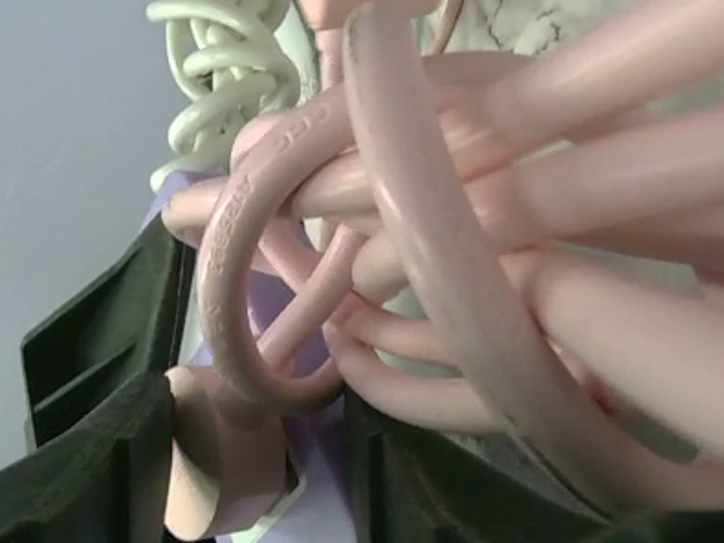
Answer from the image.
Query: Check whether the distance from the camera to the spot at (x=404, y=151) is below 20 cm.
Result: Yes
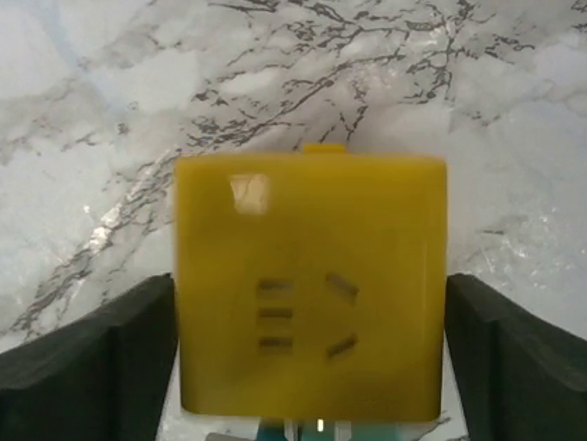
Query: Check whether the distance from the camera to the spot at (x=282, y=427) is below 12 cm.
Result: No
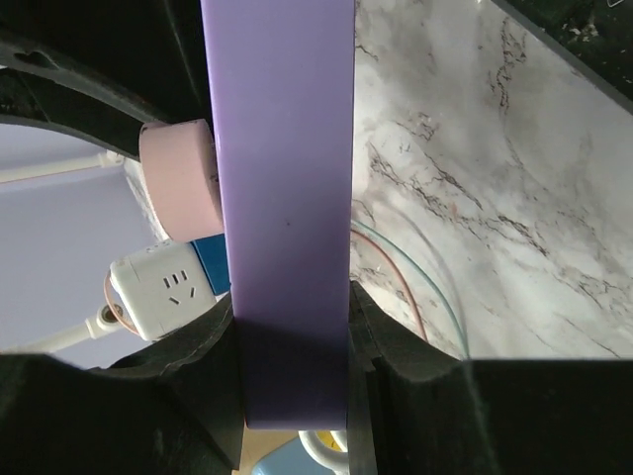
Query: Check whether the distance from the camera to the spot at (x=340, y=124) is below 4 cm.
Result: No
